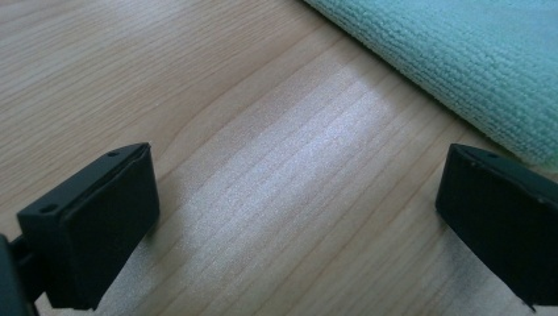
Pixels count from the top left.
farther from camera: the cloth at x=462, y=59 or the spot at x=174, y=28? spot at x=174, y=28
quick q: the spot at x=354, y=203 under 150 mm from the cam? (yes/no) yes
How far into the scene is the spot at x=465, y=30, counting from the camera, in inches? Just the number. 4.0
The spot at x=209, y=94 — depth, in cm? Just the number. 11.4
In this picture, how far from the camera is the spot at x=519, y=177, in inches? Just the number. 2.5
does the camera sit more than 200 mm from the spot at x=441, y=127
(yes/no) no
